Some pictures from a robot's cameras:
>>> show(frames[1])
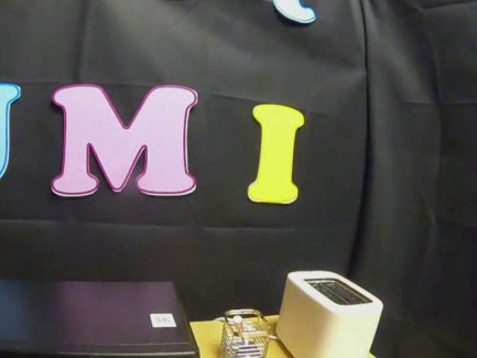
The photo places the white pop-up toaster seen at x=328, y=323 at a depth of 54.0 cm.
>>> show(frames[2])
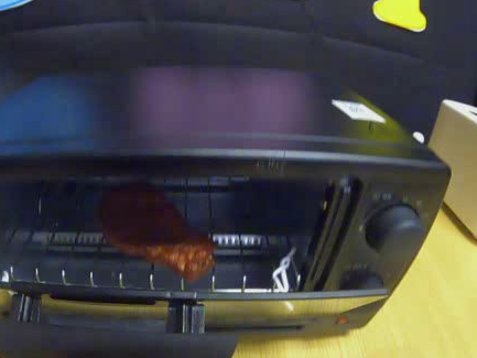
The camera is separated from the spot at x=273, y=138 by 18.4 cm.
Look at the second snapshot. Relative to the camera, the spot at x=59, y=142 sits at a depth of 16.3 cm.
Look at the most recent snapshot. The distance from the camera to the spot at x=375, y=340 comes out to 27.6 cm.
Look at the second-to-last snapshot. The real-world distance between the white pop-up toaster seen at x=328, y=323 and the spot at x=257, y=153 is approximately 58.9 cm.
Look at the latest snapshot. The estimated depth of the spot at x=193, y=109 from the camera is 21.7 cm.
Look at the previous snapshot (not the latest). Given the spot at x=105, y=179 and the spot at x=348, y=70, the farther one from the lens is the spot at x=348, y=70.
